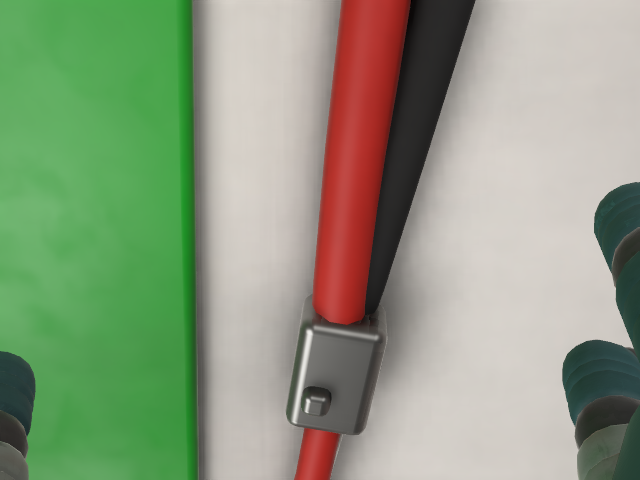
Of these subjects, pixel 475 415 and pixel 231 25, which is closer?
pixel 231 25

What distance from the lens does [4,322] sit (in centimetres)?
24.8

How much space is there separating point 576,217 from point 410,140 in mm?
86

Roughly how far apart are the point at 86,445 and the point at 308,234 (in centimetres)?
14.3

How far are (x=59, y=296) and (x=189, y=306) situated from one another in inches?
2.01

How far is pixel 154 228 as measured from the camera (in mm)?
232

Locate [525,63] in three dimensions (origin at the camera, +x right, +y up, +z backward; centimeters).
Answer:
(7.4, 6.4, -22.0)

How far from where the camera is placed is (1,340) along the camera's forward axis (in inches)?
9.90

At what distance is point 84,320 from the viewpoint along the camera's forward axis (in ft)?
0.816

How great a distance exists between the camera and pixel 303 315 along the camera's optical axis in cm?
24.1

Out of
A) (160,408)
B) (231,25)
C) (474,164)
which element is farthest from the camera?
(160,408)

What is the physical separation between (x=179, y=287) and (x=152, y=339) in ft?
0.093

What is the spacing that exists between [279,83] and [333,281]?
0.075 meters

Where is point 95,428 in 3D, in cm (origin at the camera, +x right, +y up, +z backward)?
(-10.1, -8.5, -27.4)

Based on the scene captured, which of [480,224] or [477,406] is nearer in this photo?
[480,224]

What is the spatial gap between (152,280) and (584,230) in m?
0.176

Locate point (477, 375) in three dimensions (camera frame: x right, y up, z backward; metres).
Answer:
(0.073, -0.063, -0.282)

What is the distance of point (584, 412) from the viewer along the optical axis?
0.392 feet

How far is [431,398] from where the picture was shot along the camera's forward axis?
11.30 inches

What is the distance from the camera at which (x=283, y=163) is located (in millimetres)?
233

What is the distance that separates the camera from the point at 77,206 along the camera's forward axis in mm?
227

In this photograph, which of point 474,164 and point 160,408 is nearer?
point 474,164

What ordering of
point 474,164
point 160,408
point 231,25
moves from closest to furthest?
point 231,25
point 474,164
point 160,408
